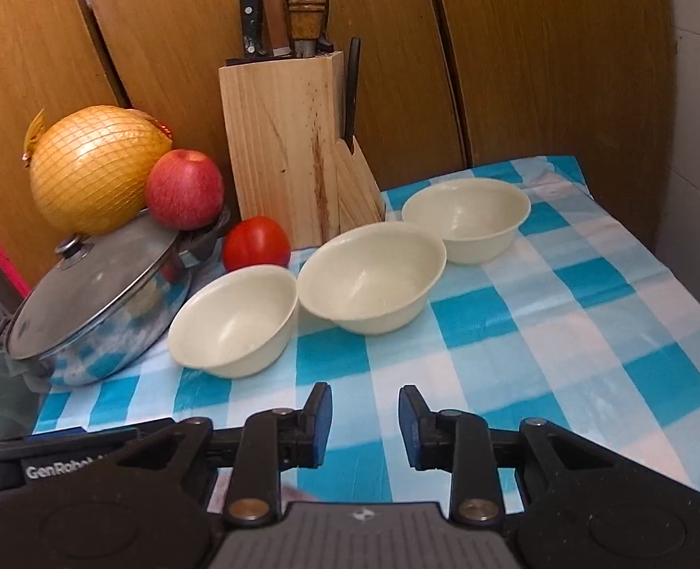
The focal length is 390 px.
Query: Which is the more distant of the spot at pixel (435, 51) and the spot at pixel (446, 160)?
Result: The spot at pixel (446, 160).
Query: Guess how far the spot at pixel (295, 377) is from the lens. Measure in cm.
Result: 28.4 centimetres.
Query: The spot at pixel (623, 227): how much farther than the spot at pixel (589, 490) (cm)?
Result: 26.6 centimetres.
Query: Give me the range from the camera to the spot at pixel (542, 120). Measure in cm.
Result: 42.9 centimetres.
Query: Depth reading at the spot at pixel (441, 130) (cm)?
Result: 44.4 centimetres.
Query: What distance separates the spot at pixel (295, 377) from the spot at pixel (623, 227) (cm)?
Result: 33.9 centimetres.
